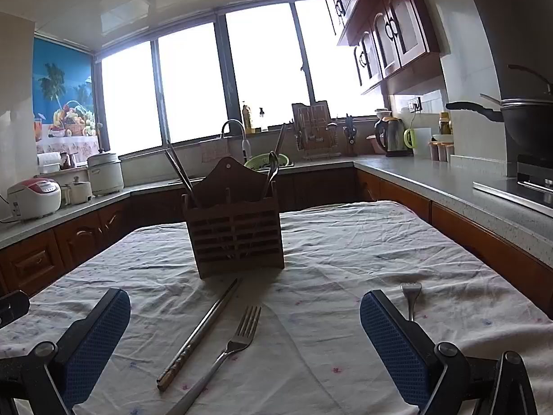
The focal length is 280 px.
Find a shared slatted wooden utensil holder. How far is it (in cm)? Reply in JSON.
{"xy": [233, 233], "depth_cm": 42.9}
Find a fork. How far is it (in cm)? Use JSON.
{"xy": [243, 336], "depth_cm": 27.7}
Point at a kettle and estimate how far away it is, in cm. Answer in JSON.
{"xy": [388, 129], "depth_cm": 143.6}
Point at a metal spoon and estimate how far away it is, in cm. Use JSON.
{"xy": [411, 290], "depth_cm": 27.4}
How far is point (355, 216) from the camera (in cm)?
62.8
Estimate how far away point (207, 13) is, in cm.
205.0
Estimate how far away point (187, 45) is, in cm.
220.4
